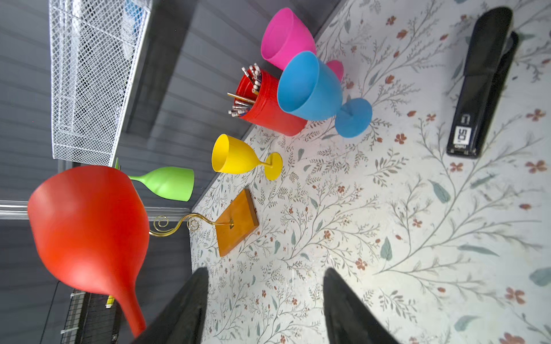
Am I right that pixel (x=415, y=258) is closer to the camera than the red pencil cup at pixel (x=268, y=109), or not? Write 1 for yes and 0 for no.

1

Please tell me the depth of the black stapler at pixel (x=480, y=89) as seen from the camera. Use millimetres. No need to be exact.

218mm

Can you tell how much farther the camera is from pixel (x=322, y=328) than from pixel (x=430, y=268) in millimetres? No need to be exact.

103mm

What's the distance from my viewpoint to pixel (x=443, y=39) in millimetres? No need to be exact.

291mm

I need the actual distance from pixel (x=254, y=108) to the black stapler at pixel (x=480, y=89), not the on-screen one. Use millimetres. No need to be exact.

320mm

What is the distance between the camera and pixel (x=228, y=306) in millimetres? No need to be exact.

606mm

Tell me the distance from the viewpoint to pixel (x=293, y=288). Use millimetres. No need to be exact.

431mm

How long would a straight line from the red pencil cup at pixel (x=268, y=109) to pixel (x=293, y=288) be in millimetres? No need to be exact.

371mm

